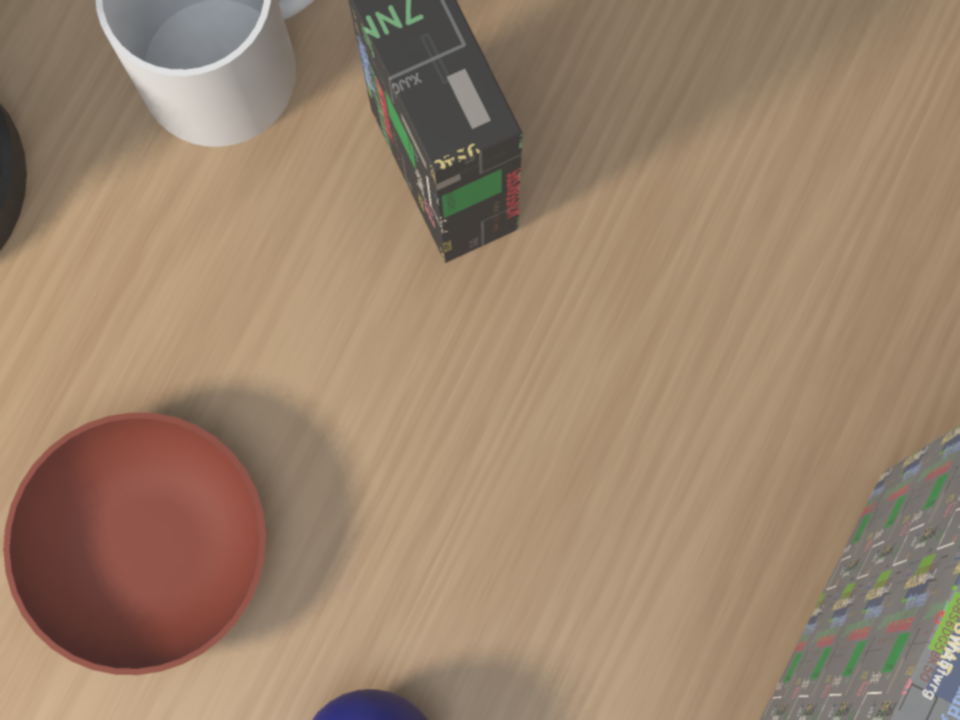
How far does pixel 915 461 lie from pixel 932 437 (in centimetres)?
9.6

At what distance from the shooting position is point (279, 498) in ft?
2.965

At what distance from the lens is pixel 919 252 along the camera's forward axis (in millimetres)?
925

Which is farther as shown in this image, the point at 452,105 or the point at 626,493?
the point at 626,493

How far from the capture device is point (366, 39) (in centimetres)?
79.5

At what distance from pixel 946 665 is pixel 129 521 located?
44.8cm

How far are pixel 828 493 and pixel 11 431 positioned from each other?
1.354 ft

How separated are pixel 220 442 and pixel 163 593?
0.275ft

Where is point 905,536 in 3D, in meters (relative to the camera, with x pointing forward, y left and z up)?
(0.741, -0.175, -0.073)

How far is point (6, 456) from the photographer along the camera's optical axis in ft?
2.983

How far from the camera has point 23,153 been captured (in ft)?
3.057

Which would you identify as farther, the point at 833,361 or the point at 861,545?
the point at 833,361

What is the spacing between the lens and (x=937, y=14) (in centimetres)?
95.0

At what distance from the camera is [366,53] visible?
0.825 m

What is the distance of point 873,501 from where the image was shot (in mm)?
880

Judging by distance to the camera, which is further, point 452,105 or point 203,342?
point 203,342

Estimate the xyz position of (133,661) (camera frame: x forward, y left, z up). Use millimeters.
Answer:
(865, 166, -145)
